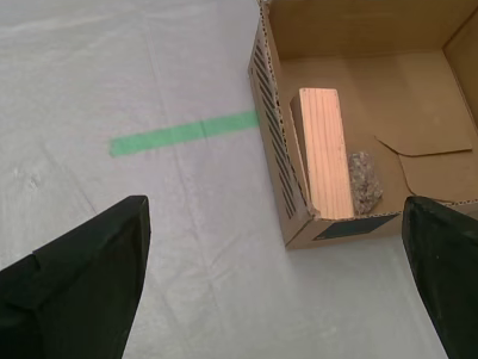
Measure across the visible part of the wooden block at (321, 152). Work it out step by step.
Actual span ≈ 11.7 cm
Opposite edges: (312, 88), (332, 219)
Apparent span = √((332 - 312)² + (219 - 88)²) = 133 px
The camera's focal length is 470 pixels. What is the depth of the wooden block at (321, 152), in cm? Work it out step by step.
Distance from the camera = focal length · actual span / apparent span = 470 · 11.7 / 133 = 41.3 cm
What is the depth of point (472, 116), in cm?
50.1
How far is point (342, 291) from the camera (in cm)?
42.1
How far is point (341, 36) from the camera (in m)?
0.481
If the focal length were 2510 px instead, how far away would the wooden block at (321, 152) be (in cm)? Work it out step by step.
Distance from the camera = focal length · actual span / apparent span = 2510 · 11.7 / 133 = 220.8 cm
